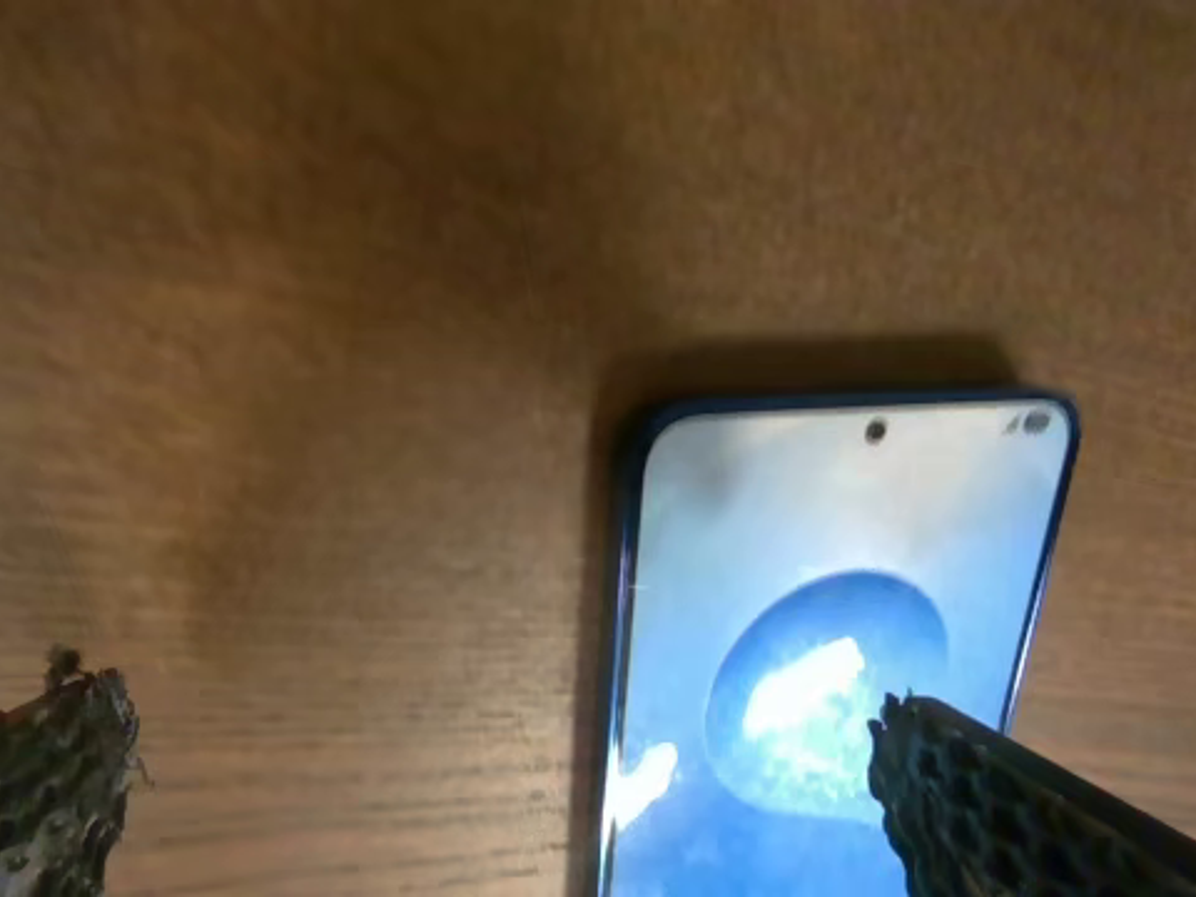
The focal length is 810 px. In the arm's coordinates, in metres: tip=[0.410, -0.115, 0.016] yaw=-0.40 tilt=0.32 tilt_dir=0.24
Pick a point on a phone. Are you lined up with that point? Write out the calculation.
Phone: pixel (835, 522)
Going straight down, the gripper lands at: (466, 625)
Gap right in the image ≈ 0.055 m
Gap up in the image ≈ 0.016 m
Image right, in the arm's axes = (cos(yaw), sin(yaw)) = (cos(-0.40), sin(-0.40)) = (0.921, -0.389)
Image up, in the arm's axes = (-sin(yaw), cos(yaw)) = (0.389, 0.921)
Move = gap right × image right + gap up × image up = 0.055 × (0.921, -0.389) + 0.016 × (0.389, 0.921) = (0.057, -0.007) m
New position = tip + move = (0.410, -0.115) + (0.057, -0.007) = (0.467, -0.122) m
Distance to move = √(0.057² + (-0.007)²) = 0.057 m
Lined up (within 0.02 m)? 0.057 ≥ 0.02, so no
